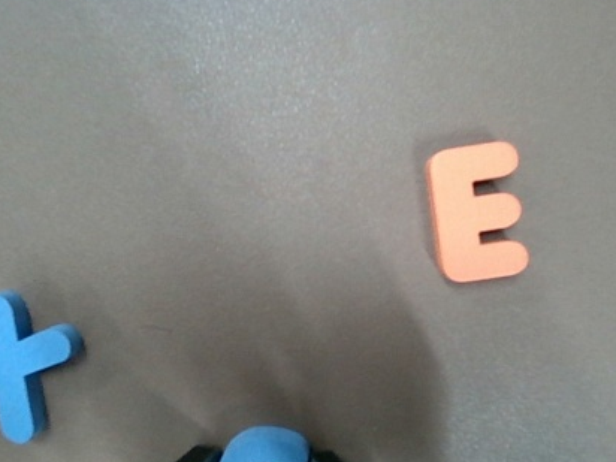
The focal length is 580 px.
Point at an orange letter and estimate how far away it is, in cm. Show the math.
Location: (464, 213)
Opposite edges: (469, 145), (486, 278)
Apparent size = √((486 − 469)² + (278 − 145)²) = 134 px
True size ≈ 3.2 cm
Distance from the camera = focal length × true size / apparent size = 580 × 3.2 / 134 = 13.9 cm
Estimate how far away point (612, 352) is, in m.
0.146
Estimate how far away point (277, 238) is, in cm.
14.6
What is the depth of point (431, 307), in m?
0.147
